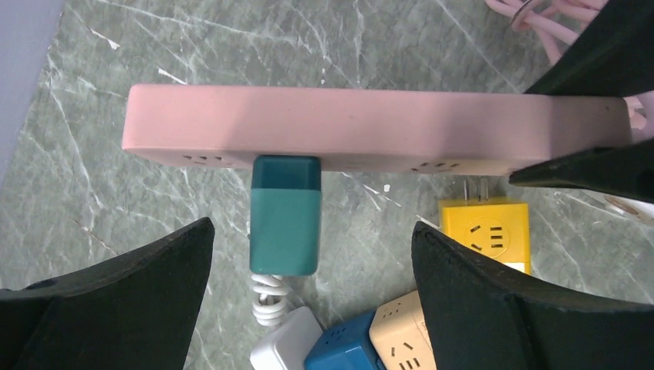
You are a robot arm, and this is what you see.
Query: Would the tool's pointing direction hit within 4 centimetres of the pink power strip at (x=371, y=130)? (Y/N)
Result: N
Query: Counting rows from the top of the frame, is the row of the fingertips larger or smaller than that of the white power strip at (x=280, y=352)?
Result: Smaller
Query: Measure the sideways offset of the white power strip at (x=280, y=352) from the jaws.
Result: Left by 31 millimetres
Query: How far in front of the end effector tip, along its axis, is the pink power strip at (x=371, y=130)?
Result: Around 13 millimetres
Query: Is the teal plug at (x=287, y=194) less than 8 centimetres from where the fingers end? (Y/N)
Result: Y
